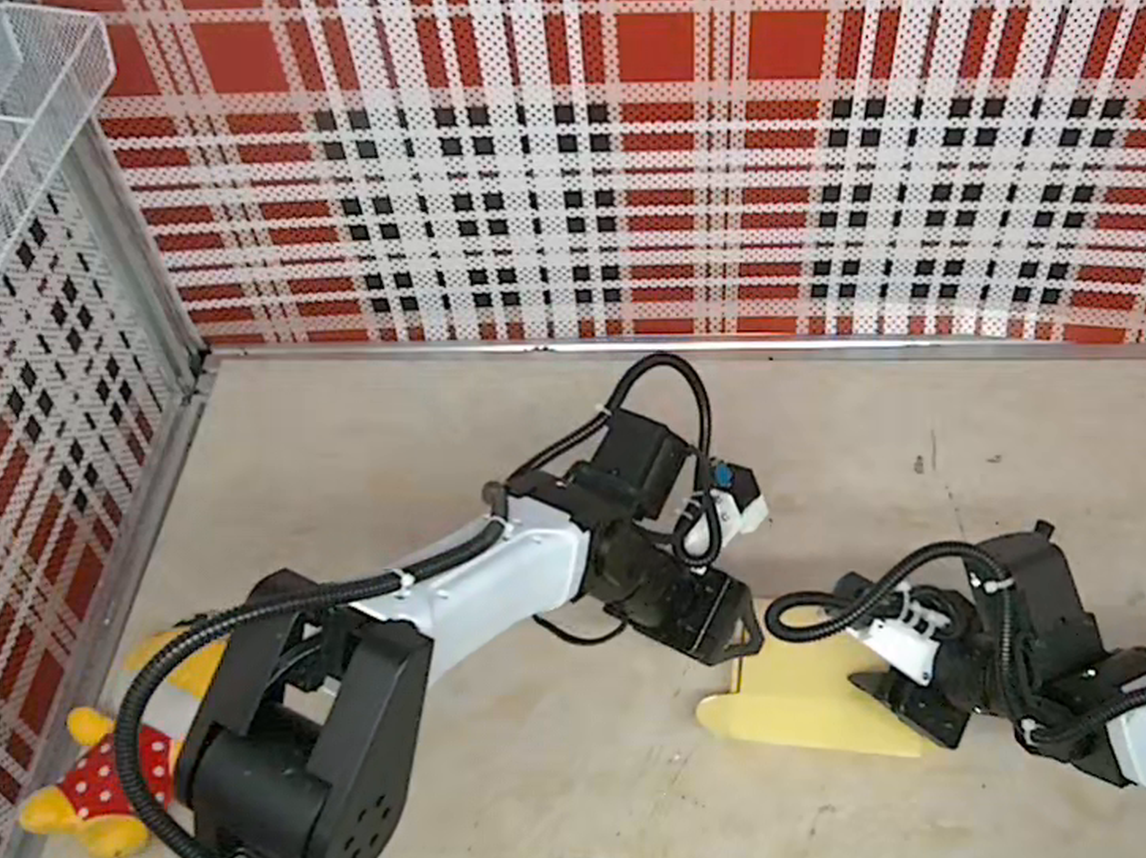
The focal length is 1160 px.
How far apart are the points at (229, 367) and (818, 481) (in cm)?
64.1
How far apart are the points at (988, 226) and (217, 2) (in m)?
0.747
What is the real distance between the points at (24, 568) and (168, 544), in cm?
12.9
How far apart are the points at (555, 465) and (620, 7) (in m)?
0.430
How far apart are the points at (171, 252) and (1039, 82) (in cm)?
85.9
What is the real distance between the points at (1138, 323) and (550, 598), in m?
0.839
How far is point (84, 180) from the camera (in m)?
1.056
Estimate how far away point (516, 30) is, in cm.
99.5
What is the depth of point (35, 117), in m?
0.811
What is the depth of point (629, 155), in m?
1.105
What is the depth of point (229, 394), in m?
1.214
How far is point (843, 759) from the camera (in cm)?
93.3
